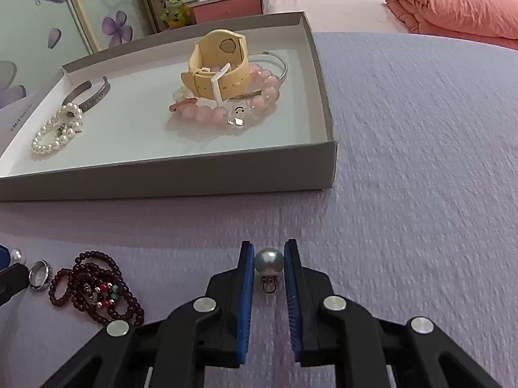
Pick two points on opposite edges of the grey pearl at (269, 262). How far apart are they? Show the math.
Physical size ≈ 1.2 cm
Opposite edges: (269, 247), (269, 276)
Size in pixels = 276 - 247 = 29 px
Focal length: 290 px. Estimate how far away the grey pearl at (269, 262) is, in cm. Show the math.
Distance from the camera = focal length * physical size / size in pixels = 290 * 1.2 / 29 = 12.0 cm
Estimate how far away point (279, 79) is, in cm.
20.9
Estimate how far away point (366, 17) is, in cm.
105.5
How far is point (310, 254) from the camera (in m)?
0.133
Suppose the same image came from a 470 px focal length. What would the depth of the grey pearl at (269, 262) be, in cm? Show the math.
Distance from the camera = focal length * physical size / size in pixels = 470 * 1.2 / 29 = 19.4 cm
